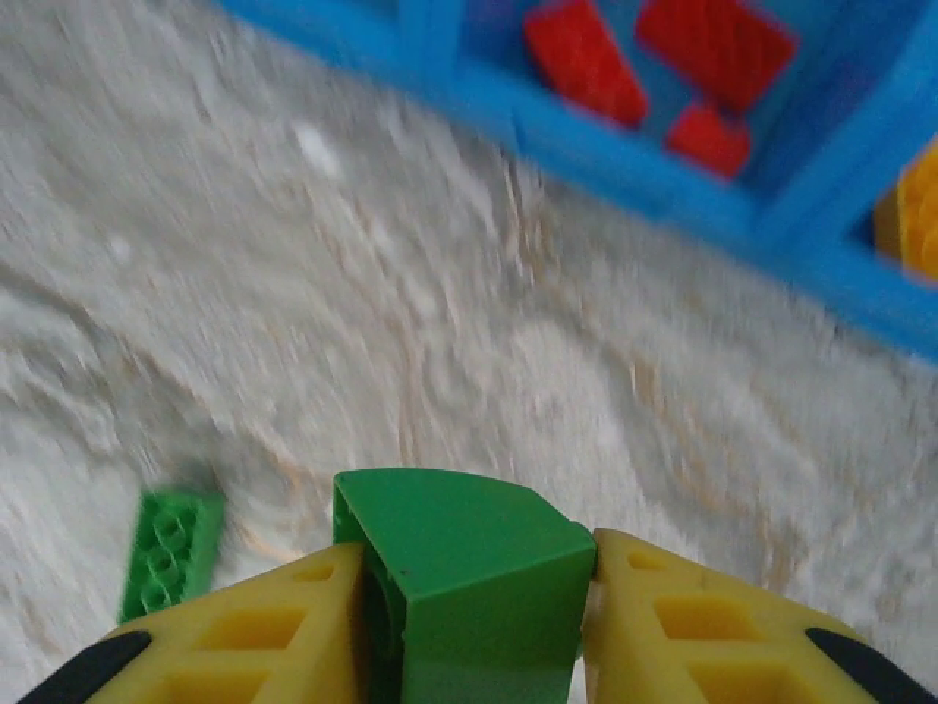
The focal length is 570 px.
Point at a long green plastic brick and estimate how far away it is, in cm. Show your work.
Pixel: (173, 550)
Endpoints: (131, 550), (213, 566)
Apparent size = √((213 - 131)² + (566 - 550)²) = 84 px
Real size ≈ 3.6 cm
Distance = focal length × real size / apparent size = 570 × 3.6 / 84 = 24.4 cm
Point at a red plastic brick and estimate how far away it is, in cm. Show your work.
Pixel: (584, 66)
Endpoints: (553, 87), (617, 49)
Apparent size = √((617 - 553)² + (87 - 49)²) = 74 px
Real size ≈ 3.3 cm
Distance = focal length × real size / apparent size = 570 × 3.3 / 74 = 25.4 cm
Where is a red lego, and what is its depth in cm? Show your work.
Pixel: (714, 143)
Endpoints: (677, 120), (748, 158)
Apparent size = √((748 - 677)² + (158 - 120)²) = 81 px
Real size ≈ 3.3 cm
Distance = focal length × real size / apparent size = 570 × 3.3 / 81 = 23.2 cm
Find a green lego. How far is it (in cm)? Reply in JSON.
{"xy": [477, 568], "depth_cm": 7.5}
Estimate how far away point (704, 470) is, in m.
0.26
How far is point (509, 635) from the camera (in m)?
0.08
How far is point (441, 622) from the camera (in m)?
0.07
